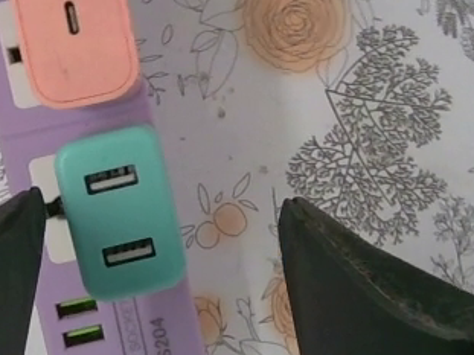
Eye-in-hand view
Question: If the two vertical halves of the frame changed places, would the purple block near [153, 348] be found to the left of the centre line? Answer in JSON.
Answer: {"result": "no"}

Question: Compared with panning left, does panning the camera right carry less or more chance of the purple block near [153, 348] blocking the middle of the view? Answer in JSON.
Answer: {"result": "less"}

